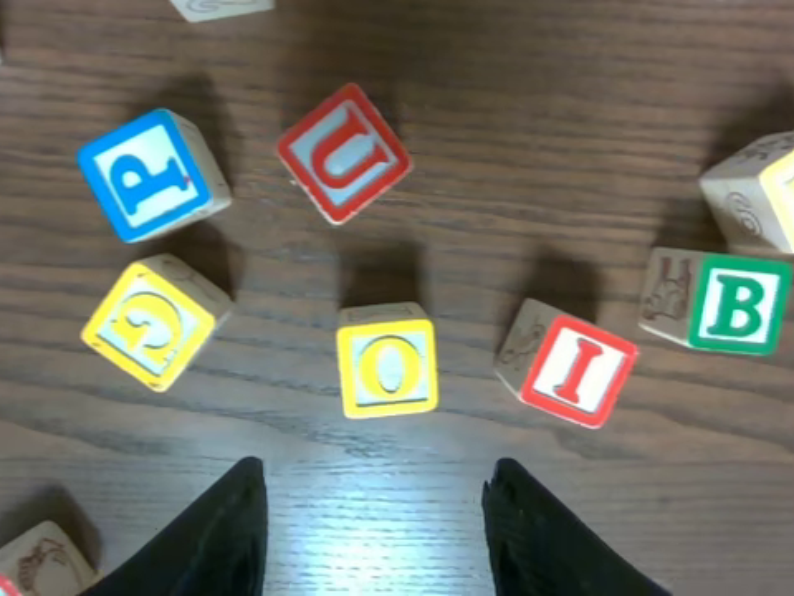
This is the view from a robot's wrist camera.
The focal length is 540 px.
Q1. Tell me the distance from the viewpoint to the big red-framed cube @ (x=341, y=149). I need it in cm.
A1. 15 cm

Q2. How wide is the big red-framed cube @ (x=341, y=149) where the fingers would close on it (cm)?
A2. 3 cm

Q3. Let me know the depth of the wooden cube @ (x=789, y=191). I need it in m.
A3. 0.16 m

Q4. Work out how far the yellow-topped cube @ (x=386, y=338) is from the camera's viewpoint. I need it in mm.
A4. 164 mm

